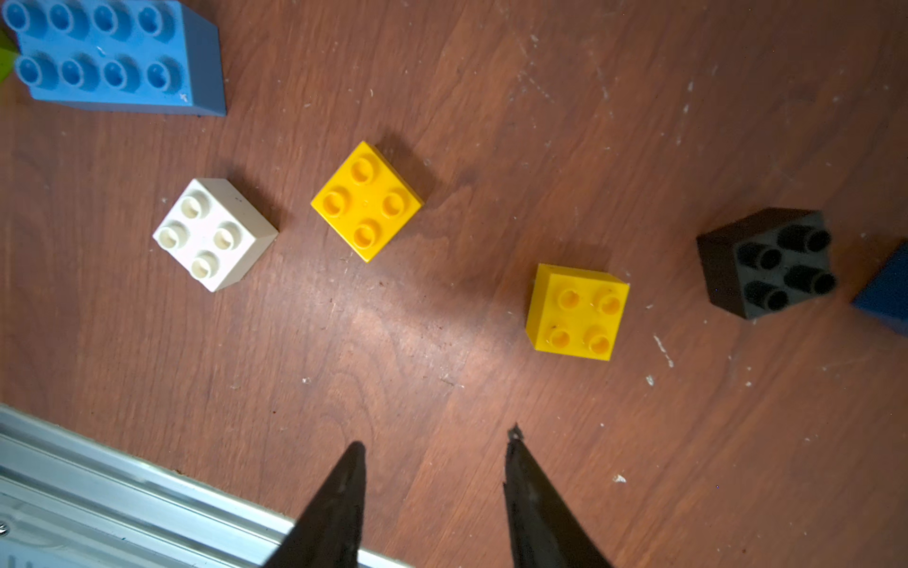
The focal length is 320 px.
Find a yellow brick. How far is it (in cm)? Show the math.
Location: (367, 202)
Edge pixels: (336, 230), (395, 171)
Size in the image = √((395 − 336)² + (230 − 171)²) = 83 px
Actual size ≈ 3.1 cm
Distance from the camera = focal length × actual size ÷ size in the image = 320 × 3.1 ÷ 83 = 12.0 cm
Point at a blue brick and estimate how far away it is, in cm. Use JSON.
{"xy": [130, 56], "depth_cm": 11.2}
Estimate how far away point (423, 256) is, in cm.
14.5
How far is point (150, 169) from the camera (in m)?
0.139
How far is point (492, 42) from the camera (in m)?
0.123
